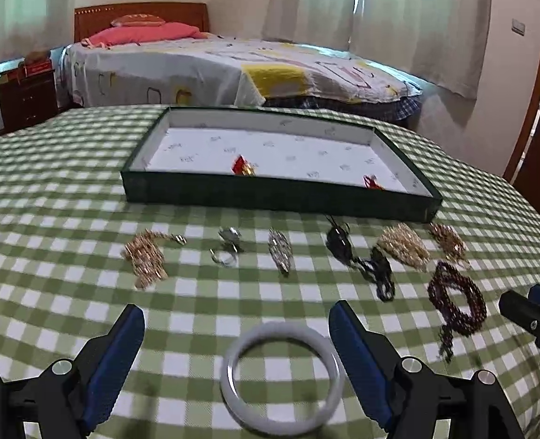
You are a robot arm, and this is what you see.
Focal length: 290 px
the point at column 88, row 61 distance from lens: 47 in.
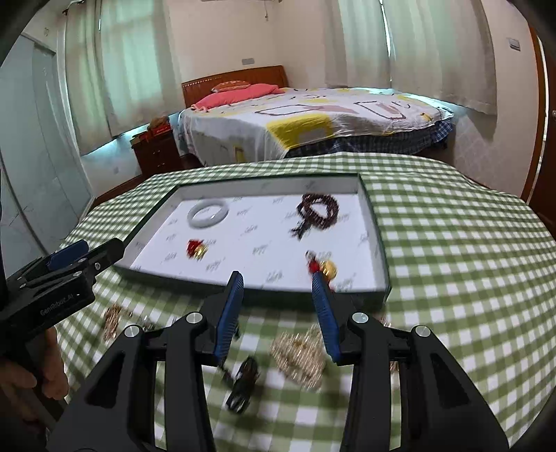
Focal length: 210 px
the point at column 219, row 45 distance from lens: 73 in.
